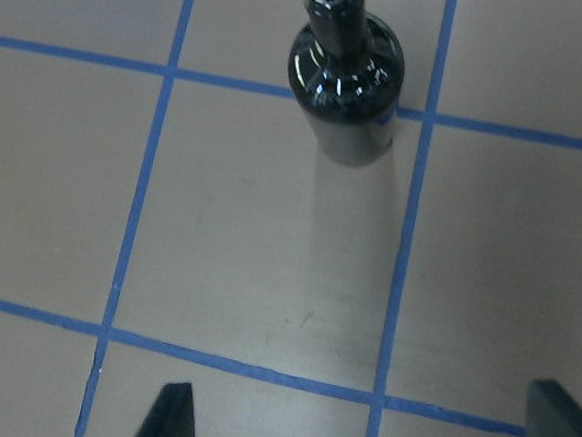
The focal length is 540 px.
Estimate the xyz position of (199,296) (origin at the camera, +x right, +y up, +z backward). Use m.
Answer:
(-0.079, -0.067, -0.478)

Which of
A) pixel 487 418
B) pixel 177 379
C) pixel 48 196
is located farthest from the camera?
pixel 48 196

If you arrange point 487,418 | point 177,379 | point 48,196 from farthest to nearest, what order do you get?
point 48,196 > point 177,379 > point 487,418

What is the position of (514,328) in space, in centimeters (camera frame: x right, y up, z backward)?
(18.1, -8.9, -43.9)

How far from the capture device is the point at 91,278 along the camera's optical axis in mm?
494

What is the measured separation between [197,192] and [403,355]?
0.225 m

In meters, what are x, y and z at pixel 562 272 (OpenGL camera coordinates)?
(0.222, -0.044, -0.438)

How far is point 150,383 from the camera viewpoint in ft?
1.564

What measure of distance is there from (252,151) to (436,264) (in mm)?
187

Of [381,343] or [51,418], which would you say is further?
[51,418]

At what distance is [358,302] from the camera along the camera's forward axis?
1.504ft

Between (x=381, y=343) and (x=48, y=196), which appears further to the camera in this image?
(x=48, y=196)

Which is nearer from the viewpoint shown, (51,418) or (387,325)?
(387,325)

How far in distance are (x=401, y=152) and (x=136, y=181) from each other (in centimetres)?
23.8

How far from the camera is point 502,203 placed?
449 mm

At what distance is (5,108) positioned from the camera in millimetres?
522

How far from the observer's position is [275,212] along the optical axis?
476 mm

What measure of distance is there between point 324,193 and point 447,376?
18.1cm

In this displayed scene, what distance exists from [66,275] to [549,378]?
1.381 feet

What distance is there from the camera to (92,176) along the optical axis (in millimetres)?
503

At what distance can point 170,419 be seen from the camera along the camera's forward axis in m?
0.128

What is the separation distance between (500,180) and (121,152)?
335mm

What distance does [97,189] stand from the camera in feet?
1.644
